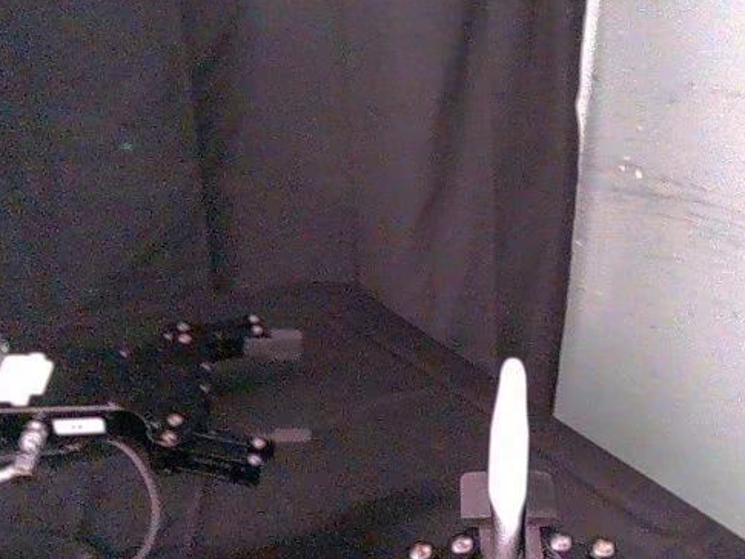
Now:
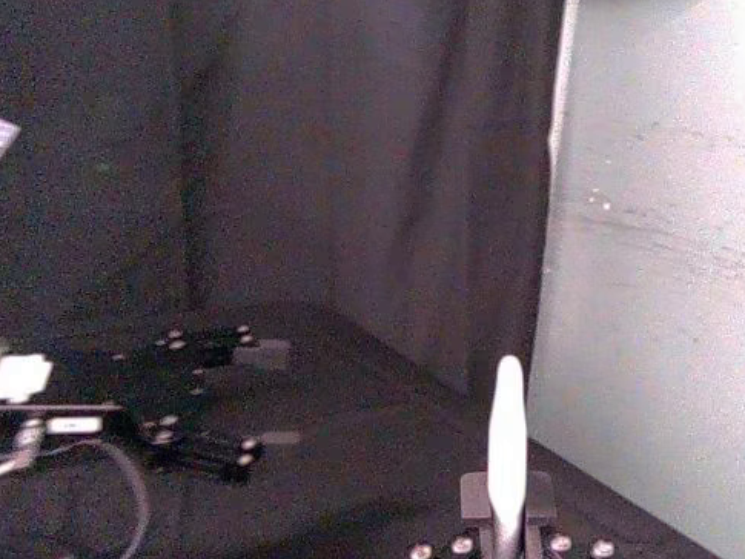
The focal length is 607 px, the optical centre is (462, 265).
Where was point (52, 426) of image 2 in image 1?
[58, 427]
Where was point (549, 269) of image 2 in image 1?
[578, 241]
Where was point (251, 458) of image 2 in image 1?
[260, 458]
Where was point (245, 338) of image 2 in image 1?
[255, 329]
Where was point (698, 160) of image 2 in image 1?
[735, 123]
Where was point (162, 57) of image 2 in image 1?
[171, 37]
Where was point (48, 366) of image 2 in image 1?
[49, 365]
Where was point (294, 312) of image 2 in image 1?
[318, 293]
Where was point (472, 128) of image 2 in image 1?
[494, 97]
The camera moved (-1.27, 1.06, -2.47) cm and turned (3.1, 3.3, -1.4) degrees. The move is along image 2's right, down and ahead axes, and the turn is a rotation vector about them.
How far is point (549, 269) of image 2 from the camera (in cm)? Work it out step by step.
Match in image 1: (578, 241)
Lens distortion: small
With the camera's turn undone = (578, 241) rotated by (-3.1, -3.3, 1.4) degrees = (542, 276)
Disparity in x = 542 − 549 = -7 px, too small to triangulate
Estimated depth ≈ 91.6 cm
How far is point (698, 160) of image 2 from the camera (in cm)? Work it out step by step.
Match in image 1: (735, 123)
Lens distortion: small
With the camera's turn undone = (735, 123) rotated by (-3.1, -3.3, 1.4) degrees = (694, 166)
Disparity in y = 166 − 160 = 6 px, too small to triangulate
Estimated depth ≈ 72.1 cm
